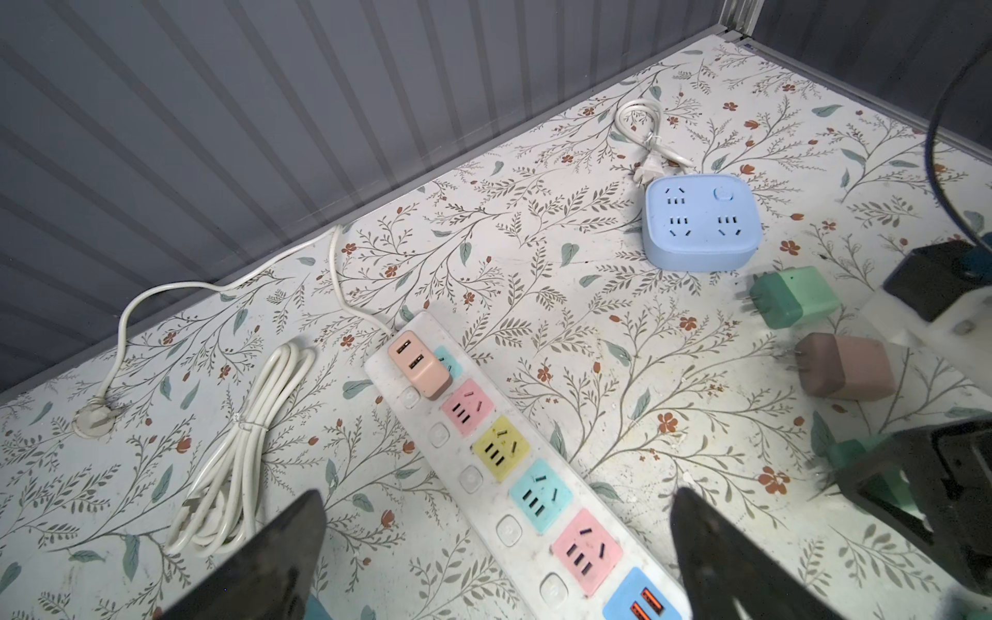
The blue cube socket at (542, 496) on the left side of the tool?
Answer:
Nope.
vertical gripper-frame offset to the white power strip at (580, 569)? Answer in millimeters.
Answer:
Relative to where the jaws point in the wrist view, the white power strip is 153 millimetres down.
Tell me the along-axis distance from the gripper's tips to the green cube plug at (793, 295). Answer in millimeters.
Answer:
Projected onto the approach axis, the distance from the fingertips to the green cube plug at (793, 295) comes to 197 millimetres.
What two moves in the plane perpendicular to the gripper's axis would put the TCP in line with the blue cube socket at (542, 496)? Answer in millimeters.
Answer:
The in-plane displacement from the gripper axis to the blue cube socket at (542, 496) amounts to 35 millimetres right and 134 millimetres down.
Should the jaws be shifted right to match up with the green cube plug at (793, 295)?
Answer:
Yep.
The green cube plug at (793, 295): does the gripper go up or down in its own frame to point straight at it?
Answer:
In the gripper's own frame, the vertical direction toward the green cube plug at (793, 295) is down.
